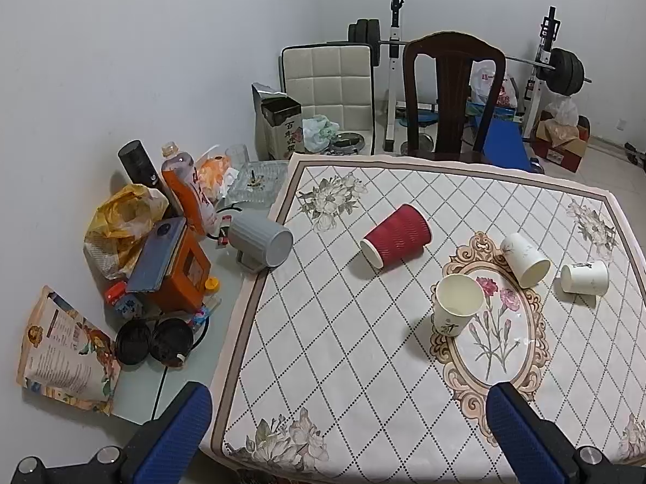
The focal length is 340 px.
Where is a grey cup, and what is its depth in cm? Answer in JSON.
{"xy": [261, 243], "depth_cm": 57.5}
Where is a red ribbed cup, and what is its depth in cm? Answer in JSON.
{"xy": [397, 239], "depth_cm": 57.1}
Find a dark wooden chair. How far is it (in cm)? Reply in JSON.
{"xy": [448, 92], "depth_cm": 115.0}
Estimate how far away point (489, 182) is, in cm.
74.3
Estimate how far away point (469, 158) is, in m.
1.40
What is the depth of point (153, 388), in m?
0.51
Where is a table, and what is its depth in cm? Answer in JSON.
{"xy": [355, 407], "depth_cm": 47.8}
